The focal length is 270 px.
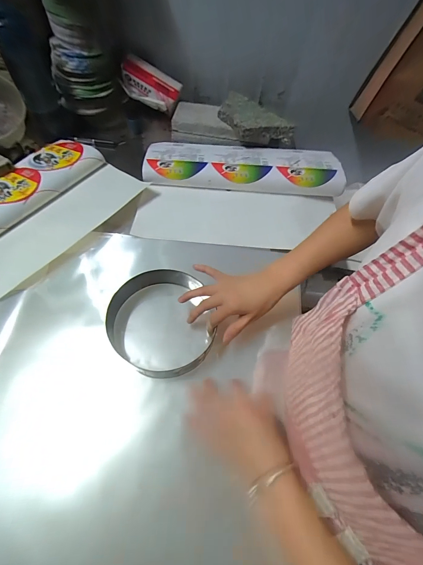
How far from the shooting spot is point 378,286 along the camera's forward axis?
0.232m

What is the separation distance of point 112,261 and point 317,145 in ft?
2.562

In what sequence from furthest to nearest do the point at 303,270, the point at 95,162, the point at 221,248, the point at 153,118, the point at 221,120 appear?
the point at 153,118, the point at 221,120, the point at 95,162, the point at 221,248, the point at 303,270

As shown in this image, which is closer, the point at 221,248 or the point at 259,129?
the point at 221,248

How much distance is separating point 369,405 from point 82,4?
91.2cm

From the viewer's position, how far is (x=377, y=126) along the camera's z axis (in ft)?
2.551

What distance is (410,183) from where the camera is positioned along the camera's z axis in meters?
0.267

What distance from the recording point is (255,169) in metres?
0.666

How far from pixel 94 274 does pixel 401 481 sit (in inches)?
21.09

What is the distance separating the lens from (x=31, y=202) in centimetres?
58.7

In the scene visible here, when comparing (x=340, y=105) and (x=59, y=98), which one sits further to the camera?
(x=340, y=105)

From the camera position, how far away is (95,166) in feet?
2.214

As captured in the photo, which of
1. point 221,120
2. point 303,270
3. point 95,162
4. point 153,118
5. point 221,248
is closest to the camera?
point 303,270

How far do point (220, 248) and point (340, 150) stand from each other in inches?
26.44

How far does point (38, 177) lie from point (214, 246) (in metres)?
0.449

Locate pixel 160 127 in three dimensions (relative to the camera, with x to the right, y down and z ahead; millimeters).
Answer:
(-159, -474, 833)

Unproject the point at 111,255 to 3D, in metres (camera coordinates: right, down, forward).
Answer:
(-0.210, -0.056, 0.557)

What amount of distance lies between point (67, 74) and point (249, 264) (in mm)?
665

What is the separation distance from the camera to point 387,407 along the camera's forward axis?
19.5cm

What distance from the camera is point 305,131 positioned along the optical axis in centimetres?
87.1

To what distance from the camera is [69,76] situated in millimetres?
682

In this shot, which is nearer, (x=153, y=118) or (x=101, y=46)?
(x=101, y=46)

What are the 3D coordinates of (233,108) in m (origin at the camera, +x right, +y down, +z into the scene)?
(0.057, -0.459, 0.725)
